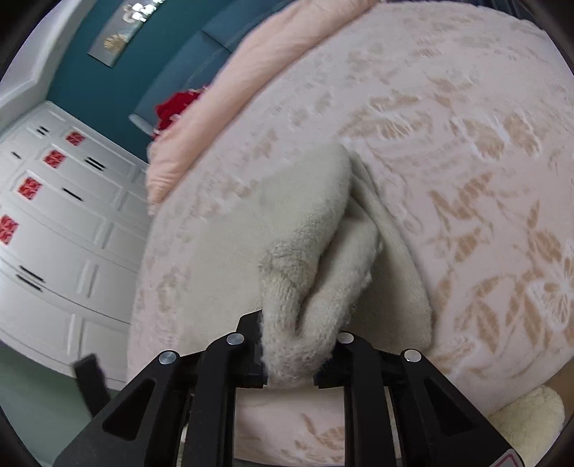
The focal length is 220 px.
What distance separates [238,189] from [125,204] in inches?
66.12

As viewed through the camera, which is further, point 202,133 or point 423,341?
point 202,133

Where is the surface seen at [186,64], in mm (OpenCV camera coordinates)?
(-799, -1379, 1180)

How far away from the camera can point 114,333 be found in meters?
0.980

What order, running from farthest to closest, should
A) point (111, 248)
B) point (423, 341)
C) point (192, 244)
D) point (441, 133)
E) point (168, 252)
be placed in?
point (111, 248) → point (168, 252) → point (192, 244) → point (441, 133) → point (423, 341)

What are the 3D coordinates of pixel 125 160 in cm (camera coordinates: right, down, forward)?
(-163.9, -81.9, 168.8)

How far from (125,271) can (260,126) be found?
1401mm

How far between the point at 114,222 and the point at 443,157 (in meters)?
1.927

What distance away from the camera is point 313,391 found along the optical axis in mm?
173

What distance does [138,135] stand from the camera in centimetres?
163.8

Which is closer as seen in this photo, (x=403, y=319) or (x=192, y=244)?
(x=403, y=319)

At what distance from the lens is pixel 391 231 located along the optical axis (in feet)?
0.549

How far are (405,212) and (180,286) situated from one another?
470 millimetres

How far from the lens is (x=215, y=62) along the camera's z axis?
3.950ft

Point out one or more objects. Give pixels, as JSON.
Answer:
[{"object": "garment", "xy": [305, 287]}]

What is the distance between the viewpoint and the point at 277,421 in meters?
0.179

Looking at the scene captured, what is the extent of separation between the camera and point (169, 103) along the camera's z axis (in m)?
1.060

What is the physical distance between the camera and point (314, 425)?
0.512 ft
